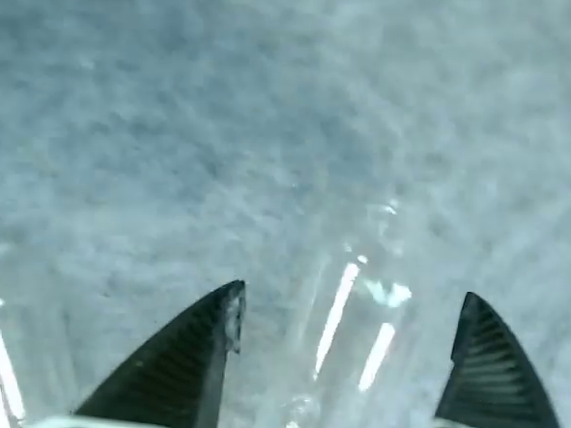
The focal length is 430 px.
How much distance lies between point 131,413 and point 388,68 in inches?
4.80

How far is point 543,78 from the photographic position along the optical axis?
14.9cm

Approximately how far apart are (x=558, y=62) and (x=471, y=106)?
34 mm

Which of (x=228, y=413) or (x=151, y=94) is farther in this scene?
(x=228, y=413)

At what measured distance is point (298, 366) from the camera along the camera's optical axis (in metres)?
0.170

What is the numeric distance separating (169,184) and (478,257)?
11.7 centimetres

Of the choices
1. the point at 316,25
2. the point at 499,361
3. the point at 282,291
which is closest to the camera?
the point at 499,361

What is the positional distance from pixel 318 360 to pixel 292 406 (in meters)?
0.023

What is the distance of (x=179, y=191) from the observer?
14.7 centimetres

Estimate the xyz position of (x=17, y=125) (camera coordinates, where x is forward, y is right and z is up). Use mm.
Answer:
(136, -83, 27)

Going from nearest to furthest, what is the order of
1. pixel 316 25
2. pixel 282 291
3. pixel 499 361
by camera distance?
pixel 499 361 → pixel 316 25 → pixel 282 291

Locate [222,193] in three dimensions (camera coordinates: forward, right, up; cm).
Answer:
(14.8, -2.1, 0.7)

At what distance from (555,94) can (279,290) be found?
0.390ft

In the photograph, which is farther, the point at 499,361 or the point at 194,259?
the point at 194,259

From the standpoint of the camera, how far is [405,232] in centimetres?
15.9

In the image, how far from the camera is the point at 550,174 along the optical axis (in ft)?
0.520

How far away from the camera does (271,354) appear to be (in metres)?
0.168

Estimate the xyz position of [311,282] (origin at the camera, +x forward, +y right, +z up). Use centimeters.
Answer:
(16.1, 1.0, -2.5)

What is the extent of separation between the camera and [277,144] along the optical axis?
0.478ft

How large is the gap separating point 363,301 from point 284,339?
3.4 centimetres

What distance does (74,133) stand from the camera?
0.454 ft

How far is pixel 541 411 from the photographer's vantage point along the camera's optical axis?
8.0 cm

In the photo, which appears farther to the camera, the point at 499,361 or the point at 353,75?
the point at 353,75
